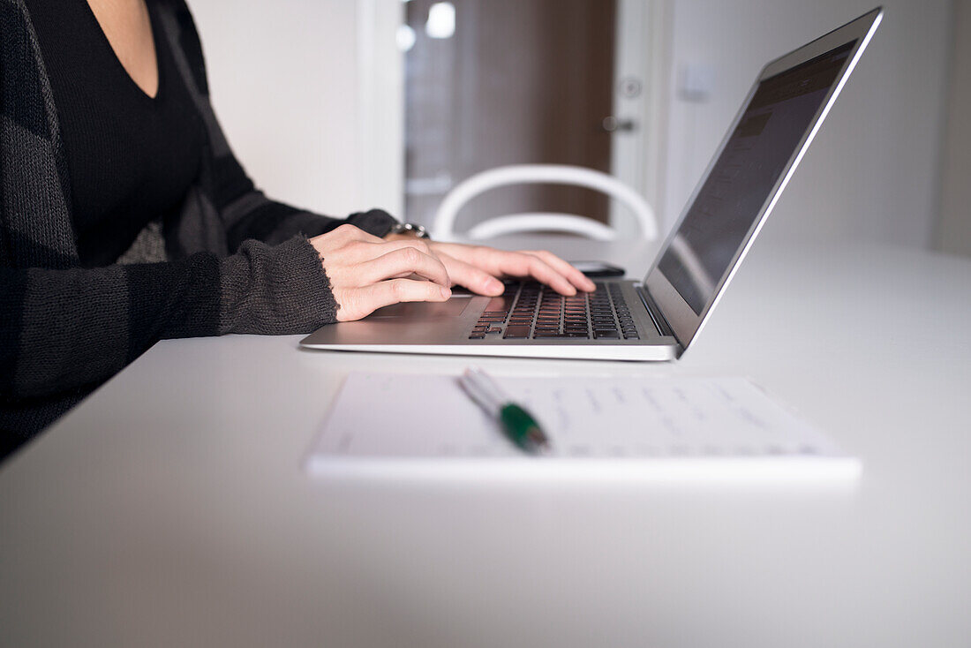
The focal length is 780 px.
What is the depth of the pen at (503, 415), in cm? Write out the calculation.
Opposite edges: (465, 370), (545, 449)
Actual size parallel to the image plane ~ 5.2 cm
Size in pixels = sqrt((545 - 465)**2 + (449 - 370)**2) = 112 px
Depth = focal length * actual size / size in pixels = 780 * 5.2 / 112 = 36.2 cm
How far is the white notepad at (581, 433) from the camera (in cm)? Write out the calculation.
Opposite edges: (309, 454), (859, 461)
Actual size parallel to the image plane ~ 25.2 cm
Size in pixels = sqrt((859 - 309)**2 + (461 - 454)**2) = 550 px
Depth = focal length * actual size / size in pixels = 780 * 25.2 / 550 = 35.7 cm
